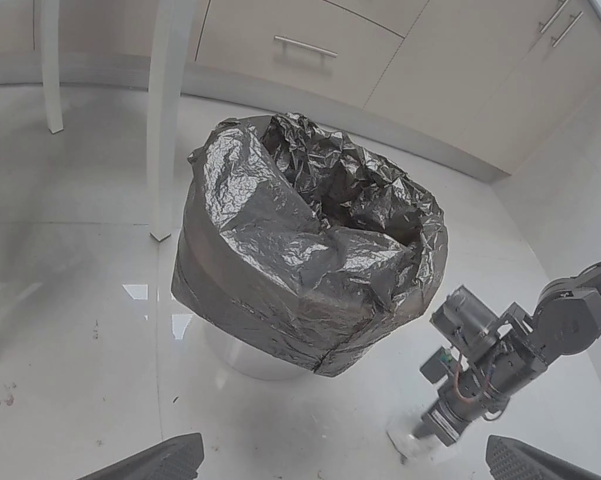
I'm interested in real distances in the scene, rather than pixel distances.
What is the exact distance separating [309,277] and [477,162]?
1.23 metres

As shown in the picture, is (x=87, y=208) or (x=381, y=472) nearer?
(x=381, y=472)

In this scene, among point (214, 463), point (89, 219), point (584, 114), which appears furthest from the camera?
point (584, 114)

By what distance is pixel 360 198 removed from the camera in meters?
0.35

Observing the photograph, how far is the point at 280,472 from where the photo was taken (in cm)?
30.5

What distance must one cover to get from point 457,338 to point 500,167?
112.2cm

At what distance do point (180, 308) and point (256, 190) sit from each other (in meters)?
0.26

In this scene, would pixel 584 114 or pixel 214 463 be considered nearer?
pixel 214 463

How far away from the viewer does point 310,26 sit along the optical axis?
642 mm

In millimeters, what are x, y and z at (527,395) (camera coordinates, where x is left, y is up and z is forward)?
(-525, -348, 525)

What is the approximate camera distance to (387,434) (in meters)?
0.38

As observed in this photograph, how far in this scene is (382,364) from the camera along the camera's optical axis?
46.0 centimetres

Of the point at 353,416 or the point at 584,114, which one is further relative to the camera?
the point at 584,114

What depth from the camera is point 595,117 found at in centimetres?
79.7

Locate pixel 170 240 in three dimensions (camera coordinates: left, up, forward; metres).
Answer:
(0.209, 0.003, 0.477)

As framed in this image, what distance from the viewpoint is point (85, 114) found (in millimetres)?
602

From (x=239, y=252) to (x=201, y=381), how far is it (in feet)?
0.80

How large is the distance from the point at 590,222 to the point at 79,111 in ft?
5.11

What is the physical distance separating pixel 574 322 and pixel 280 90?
0.83 metres

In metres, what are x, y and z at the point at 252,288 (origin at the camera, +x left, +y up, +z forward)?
(0.032, -0.031, 0.198)

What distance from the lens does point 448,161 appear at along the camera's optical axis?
1.12 metres

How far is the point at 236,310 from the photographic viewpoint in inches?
8.24

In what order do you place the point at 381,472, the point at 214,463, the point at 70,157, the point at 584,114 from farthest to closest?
the point at 584,114 > the point at 70,157 > the point at 381,472 > the point at 214,463
